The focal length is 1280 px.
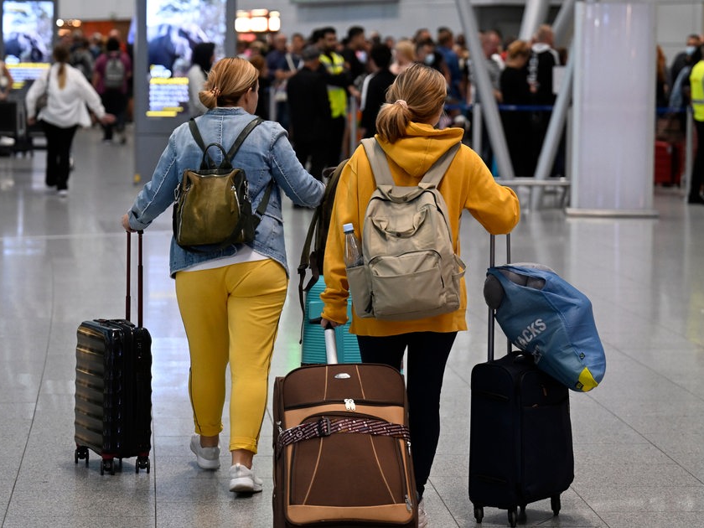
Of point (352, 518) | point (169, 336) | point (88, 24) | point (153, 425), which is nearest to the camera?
point (352, 518)

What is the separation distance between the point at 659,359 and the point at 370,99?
752 cm

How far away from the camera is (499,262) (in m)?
9.66

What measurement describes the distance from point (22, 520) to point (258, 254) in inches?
45.3

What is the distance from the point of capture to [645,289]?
29.4 feet

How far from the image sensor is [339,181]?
4.00 meters

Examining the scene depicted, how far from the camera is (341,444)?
3.44 meters

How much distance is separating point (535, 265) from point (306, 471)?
1.14m

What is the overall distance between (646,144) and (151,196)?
32.9 ft

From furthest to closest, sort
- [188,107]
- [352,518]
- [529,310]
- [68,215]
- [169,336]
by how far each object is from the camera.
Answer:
[188,107] > [68,215] > [169,336] > [529,310] > [352,518]

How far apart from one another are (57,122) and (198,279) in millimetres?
11705

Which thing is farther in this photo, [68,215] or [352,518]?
[68,215]

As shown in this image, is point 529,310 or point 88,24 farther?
point 88,24

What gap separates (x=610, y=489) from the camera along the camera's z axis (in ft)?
14.8

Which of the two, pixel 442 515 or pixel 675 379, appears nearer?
pixel 442 515

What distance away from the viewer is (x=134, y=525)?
4.06 meters

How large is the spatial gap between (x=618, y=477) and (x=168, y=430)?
182cm

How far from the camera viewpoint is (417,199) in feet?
12.2

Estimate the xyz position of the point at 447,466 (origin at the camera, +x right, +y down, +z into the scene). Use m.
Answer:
(0.36, 0.75, 4.78)

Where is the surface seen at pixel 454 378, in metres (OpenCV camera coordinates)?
(0.50, 0.56, 6.28)

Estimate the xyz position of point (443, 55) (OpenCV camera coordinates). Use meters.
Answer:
(1.30, -2.96, 18.24)

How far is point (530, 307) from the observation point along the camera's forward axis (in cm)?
398

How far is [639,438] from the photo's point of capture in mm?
5192
